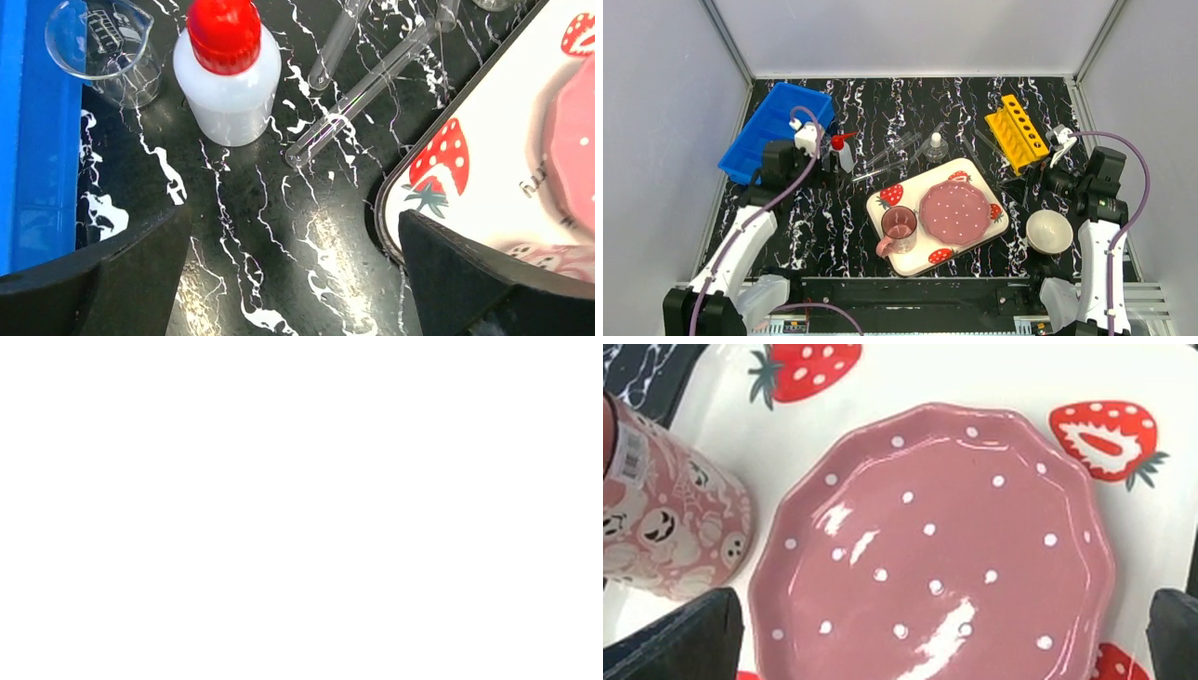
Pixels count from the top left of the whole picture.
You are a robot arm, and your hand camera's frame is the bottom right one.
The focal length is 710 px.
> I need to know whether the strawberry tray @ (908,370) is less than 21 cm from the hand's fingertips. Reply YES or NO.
NO
